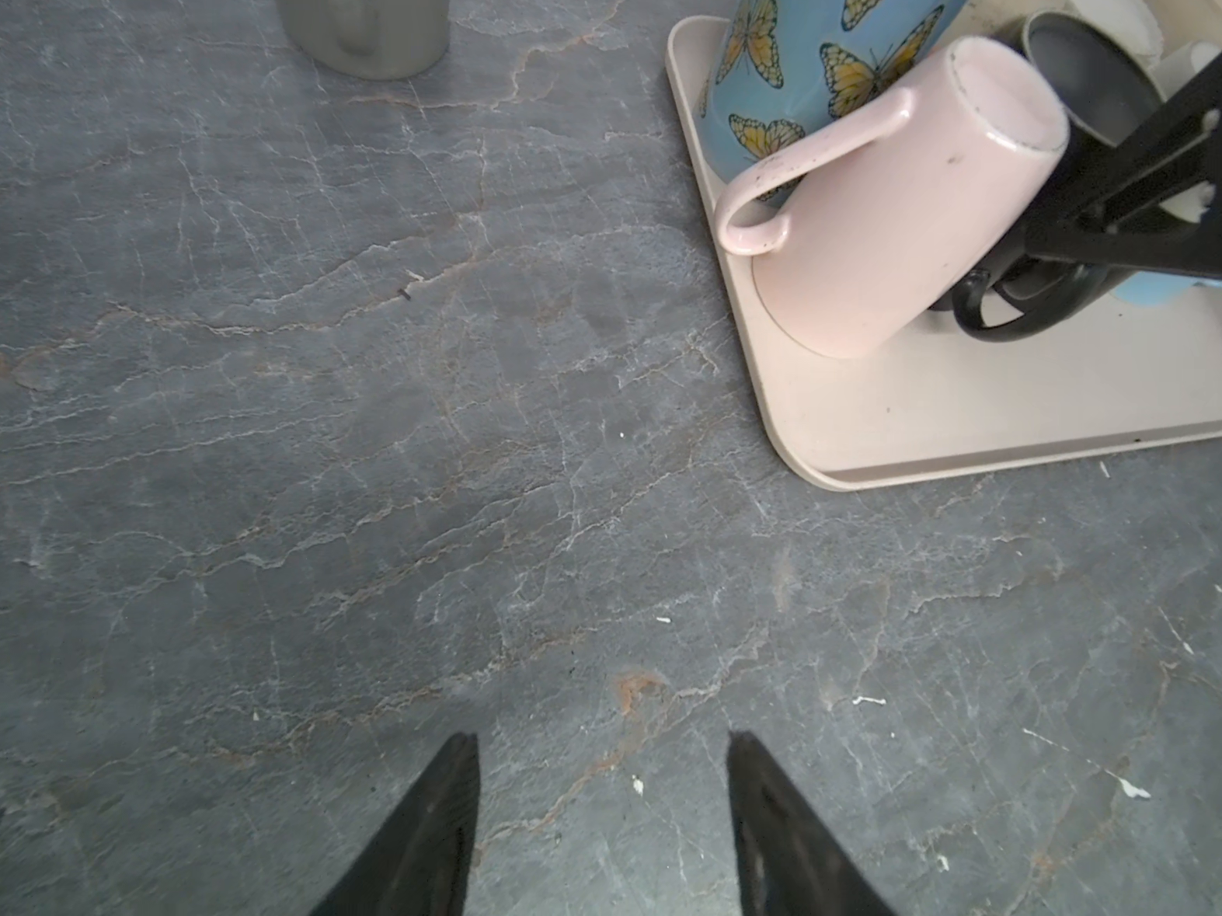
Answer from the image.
Operator: Picture-wise, does getting the upside-down pink mug at pixel x=913, y=210 to the blue butterfly mug at pixel x=793, y=64 require moving it down or up?
a. down
b. up
Robot: b. up
Operator: Is the 0.2 metres finger gap too small to fit the upside-down pink mug at pixel x=913, y=210?
a. No
b. Yes
Robot: a. No
